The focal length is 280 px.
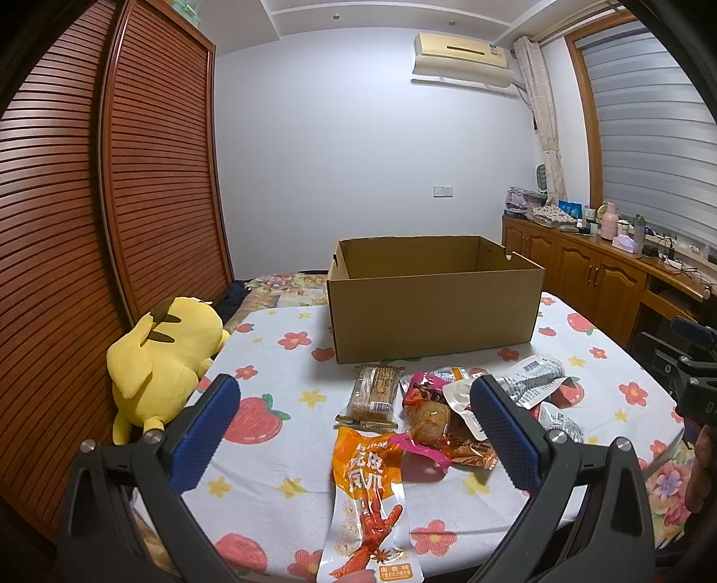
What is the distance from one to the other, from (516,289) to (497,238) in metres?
2.239

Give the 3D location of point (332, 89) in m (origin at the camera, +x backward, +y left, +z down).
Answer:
(-1.702, 0.184, -1.621)

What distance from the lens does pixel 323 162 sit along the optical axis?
1.946 metres

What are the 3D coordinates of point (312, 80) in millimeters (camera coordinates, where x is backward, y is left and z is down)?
(-1659, 348, -1707)

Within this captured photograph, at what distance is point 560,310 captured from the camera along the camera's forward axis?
17.64 inches

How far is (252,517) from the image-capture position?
0.163 meters

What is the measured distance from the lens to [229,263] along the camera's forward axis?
4.196 feet

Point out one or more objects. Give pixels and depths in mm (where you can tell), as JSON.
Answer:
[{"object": "louvred wooden wardrobe", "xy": [89, 202]}, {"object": "pink-and-gold wrapped snack", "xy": [431, 422], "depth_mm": 221}, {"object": "shuttered window", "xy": [649, 135]}, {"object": "yellow plush toy", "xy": [166, 355], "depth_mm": 535}, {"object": "orange chicken-feet packet", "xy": [372, 497], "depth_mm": 175}, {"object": "wooden cabinet", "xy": [596, 283]}]

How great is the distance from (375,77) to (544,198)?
168.0 centimetres

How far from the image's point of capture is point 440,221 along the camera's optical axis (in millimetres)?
2169

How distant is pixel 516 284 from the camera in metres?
0.325

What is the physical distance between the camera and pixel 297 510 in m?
0.173

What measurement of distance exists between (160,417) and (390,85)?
2.411 metres

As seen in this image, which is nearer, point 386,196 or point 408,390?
point 408,390

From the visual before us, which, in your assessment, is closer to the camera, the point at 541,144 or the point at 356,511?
the point at 356,511

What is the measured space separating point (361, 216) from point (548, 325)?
1.891 meters

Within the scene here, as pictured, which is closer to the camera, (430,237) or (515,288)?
(515,288)

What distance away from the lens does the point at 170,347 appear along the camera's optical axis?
552mm
